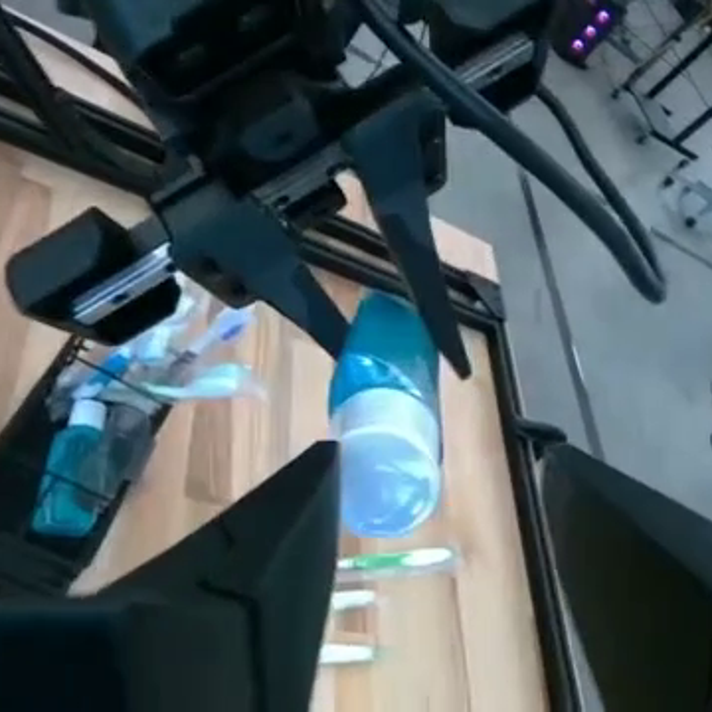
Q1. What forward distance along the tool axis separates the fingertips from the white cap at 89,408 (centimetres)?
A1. ~30 centimeters

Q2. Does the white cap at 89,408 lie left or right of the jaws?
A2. left

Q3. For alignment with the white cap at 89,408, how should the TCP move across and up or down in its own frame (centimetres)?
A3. 21 centimeters left and 13 centimeters down

